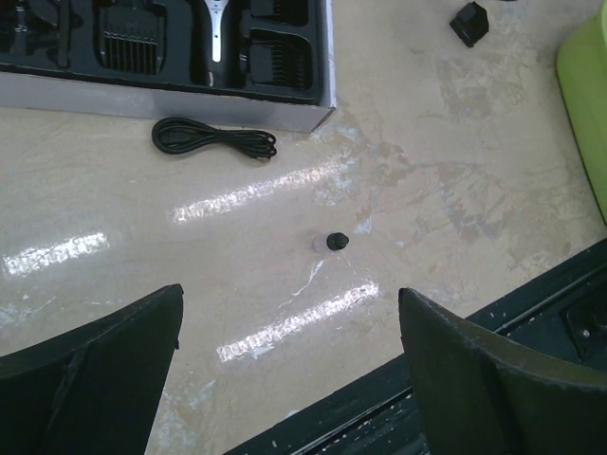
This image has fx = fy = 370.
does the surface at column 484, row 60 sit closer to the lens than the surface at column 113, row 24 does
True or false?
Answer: false
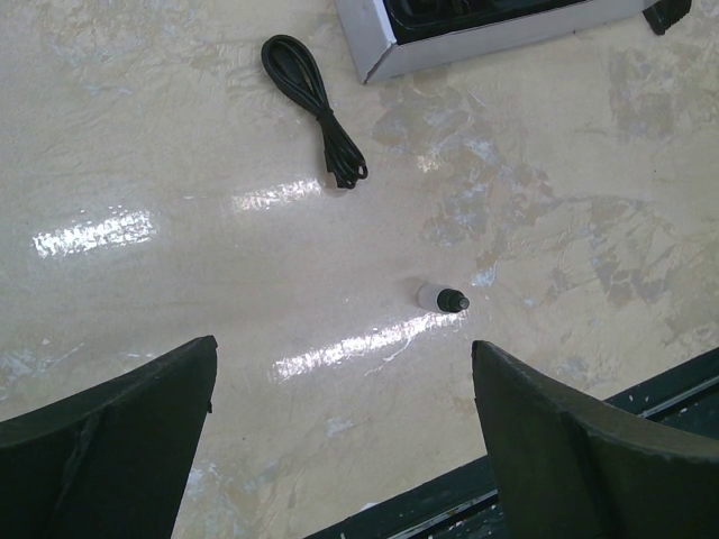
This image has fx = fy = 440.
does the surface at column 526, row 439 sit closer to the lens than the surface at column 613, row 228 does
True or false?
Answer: true
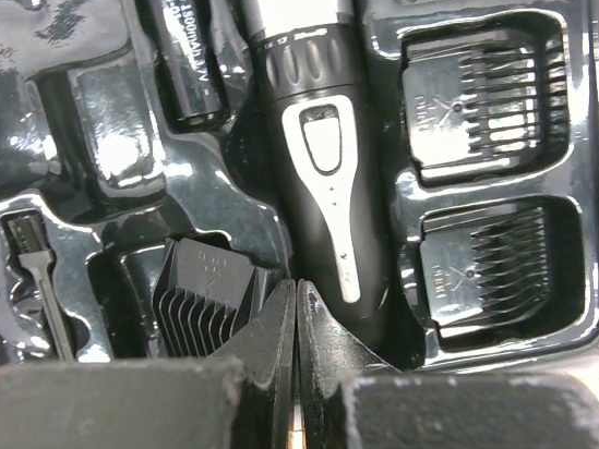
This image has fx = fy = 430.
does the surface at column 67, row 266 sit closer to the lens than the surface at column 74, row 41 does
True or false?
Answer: true
